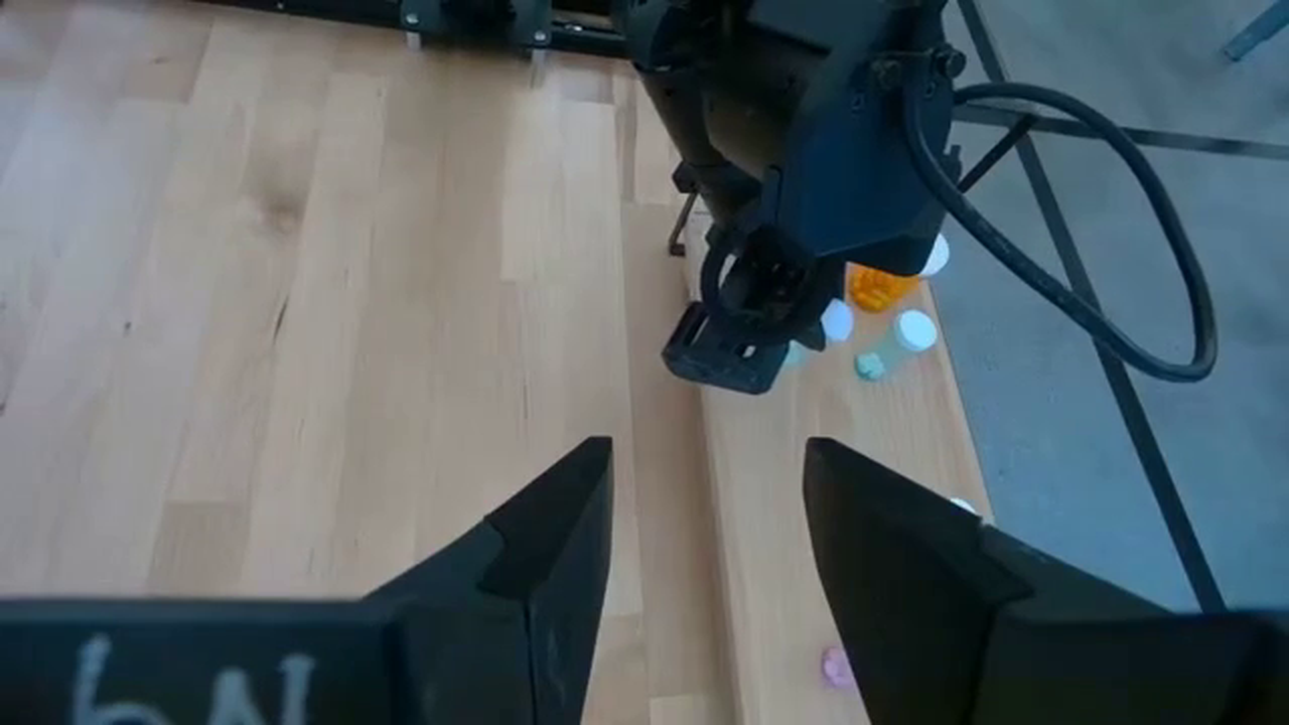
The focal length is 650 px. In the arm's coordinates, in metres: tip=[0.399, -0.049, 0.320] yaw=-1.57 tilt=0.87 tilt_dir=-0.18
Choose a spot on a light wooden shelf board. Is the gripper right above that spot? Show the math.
Light wooden shelf board: at (776, 433)
Where the gripper would land: (548, 632)
Error right in the picture ≈ 0.138 m
Error up in the picture ≈ 0.120 m
Picture right, in the arm's axes = (cos(yaw), sin(yaw)) = (cos(-1.57), sin(-1.57)) = (0.001, -1.000)
Picture up, in the arm's axes = (-sin(yaw), cos(yaw)) = (1.000, 0.001)
Move = error right × picture right + error up × picture up = 0.138 × (0.001, -1.000) + 0.120 × (1.000, 0.001) = (0.120, -0.138) m
New position = tip + move = (0.399, -0.049) + (0.120, -0.138) = (0.519, -0.187) m
Length of the move = √(0.120² + (-0.138)²) = 0.183 m
Lined up (within 0.02 m)? 0.183 ≥ 0.02, so no
